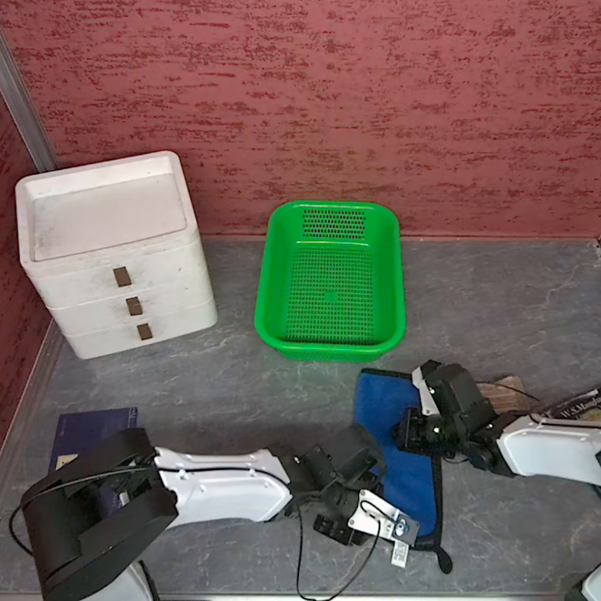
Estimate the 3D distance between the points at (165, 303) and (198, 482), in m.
0.516
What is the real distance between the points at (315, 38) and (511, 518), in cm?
83.2
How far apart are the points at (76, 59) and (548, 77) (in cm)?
81.8
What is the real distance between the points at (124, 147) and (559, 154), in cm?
86.1
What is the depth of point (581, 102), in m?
1.011
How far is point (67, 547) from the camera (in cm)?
44.6
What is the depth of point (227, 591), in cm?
79.2
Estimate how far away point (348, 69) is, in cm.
95.4
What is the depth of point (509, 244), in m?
1.233
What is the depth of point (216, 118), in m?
1.033
